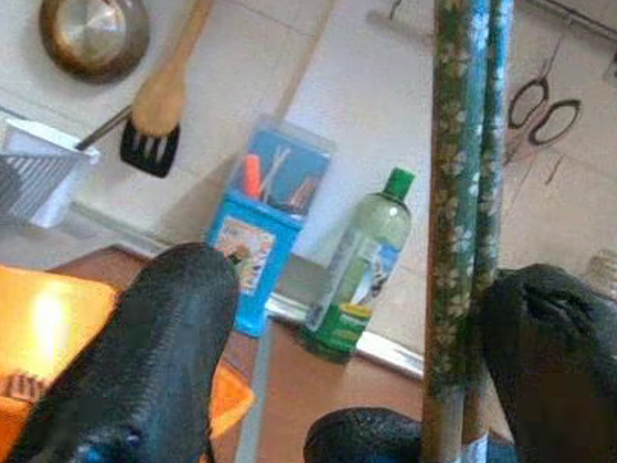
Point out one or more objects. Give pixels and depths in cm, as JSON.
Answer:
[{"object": "chopsticks", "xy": [466, 166], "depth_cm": 10.2}]

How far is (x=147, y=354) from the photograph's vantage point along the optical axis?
69 millimetres

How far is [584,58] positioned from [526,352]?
84.3 cm

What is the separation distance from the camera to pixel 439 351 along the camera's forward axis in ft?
0.342

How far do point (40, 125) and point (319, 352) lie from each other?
0.425m

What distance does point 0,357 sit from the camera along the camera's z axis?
0.361m

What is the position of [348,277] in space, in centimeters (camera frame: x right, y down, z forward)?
(4.8, 5.7, 75.6)

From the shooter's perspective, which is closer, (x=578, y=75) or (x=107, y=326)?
(x=107, y=326)

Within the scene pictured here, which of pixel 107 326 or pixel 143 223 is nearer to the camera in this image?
pixel 107 326

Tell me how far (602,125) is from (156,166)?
61.1 cm

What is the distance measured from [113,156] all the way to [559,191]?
0.617m

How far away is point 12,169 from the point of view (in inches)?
22.96

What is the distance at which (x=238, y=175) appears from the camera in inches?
29.20

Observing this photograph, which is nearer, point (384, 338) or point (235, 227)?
point (235, 227)

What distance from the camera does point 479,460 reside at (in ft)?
0.371

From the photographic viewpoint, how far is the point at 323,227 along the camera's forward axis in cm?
83.5

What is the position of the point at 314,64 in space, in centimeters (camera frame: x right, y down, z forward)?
(0.7, -21.9, 80.4)

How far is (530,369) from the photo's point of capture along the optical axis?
83 millimetres
